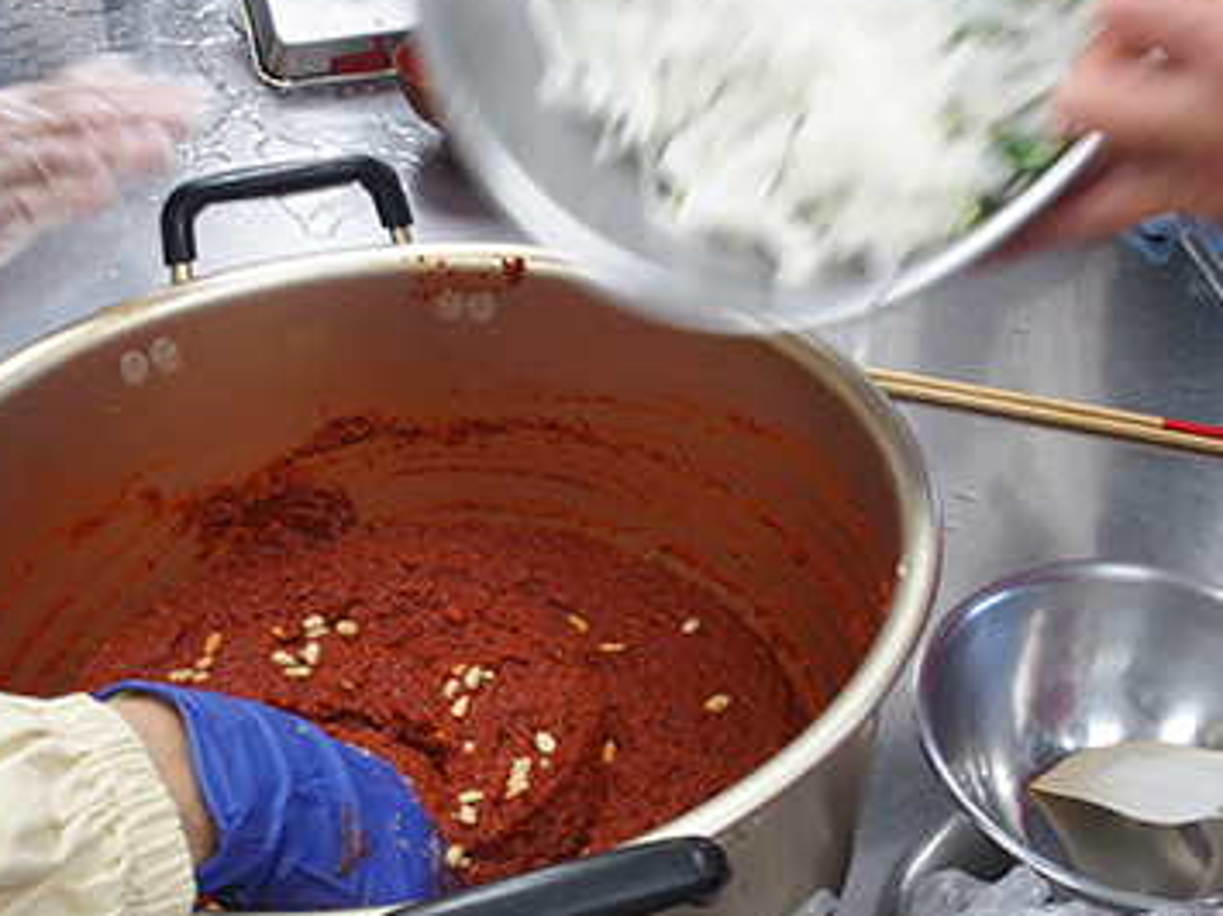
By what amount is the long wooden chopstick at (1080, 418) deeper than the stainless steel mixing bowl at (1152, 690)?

With the stainless steel mixing bowl at (1152, 690) set to zero depth, the long wooden chopstick at (1080, 418) sits at 0.159 meters.

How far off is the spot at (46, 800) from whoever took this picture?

The depth at the spot at (46, 800) is 0.434 meters.

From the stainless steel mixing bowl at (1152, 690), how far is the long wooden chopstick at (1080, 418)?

The distance of the stainless steel mixing bowl at (1152, 690) from the long wooden chopstick at (1080, 418) is about 0.200 meters.

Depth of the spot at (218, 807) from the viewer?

Relative to the camera, the spot at (218, 807) sits at a depth of 0.486 meters.

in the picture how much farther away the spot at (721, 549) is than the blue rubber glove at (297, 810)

From the camera, the spot at (721, 549) is more distant than the blue rubber glove at (297, 810) by 0.259 meters.

